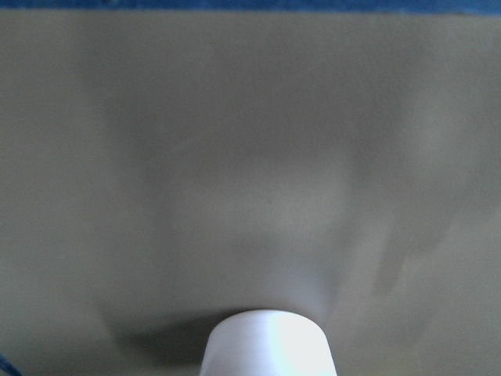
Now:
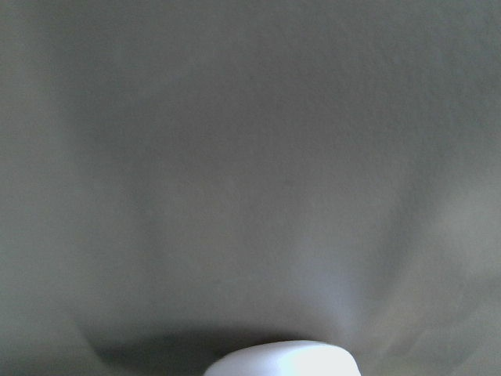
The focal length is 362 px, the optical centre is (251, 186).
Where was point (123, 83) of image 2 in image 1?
[158, 142]
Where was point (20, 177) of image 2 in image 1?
[85, 201]
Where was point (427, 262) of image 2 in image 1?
[364, 251]
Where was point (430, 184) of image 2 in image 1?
[353, 196]
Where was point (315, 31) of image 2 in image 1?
[269, 112]
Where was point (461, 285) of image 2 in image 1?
[393, 268]
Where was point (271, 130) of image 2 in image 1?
[248, 166]
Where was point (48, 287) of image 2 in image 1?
[92, 283]
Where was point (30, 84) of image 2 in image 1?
[101, 144]
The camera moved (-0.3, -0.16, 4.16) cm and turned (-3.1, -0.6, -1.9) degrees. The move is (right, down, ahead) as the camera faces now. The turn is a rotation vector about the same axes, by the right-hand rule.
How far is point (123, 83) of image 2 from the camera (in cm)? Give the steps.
Match in image 1: (158, 142)
Lens distortion: small
Without the rotation = (158, 142) rotated by (3.1, 0.6, 1.9) degrees = (163, 119)
Parallax in x = 163 - 123 = 40 px
Pixels from centre = 163 - 251 = -88 px
Depth = (focal length · move right - pixels from centre · move ahead) / parallax = (362 · (-0.3) - (-88) · 4.16) / 40 = (-108.6 - (-366.08)) / 40 = 257.48 / 40 = 6.4 cm
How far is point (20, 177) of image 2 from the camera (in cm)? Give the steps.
Match in image 1: (85, 201)
Lens distortion: small
Without the rotation = (85, 201) rotated by (3.1, 0.6, 1.9) degrees = (90, 176)
Parallax in x = 90 - 20 = 70 px
Pixels from centre = 90 - 251 = -161 px
Depth = (focal length · move right - pixels from centre · move ahead) / parallax = (362 · (-0.3) - (-161) · 4.16) / 70 = (-108.6 - (-669.76)) / 70 = 561.16 / 70 = 8.0 cm
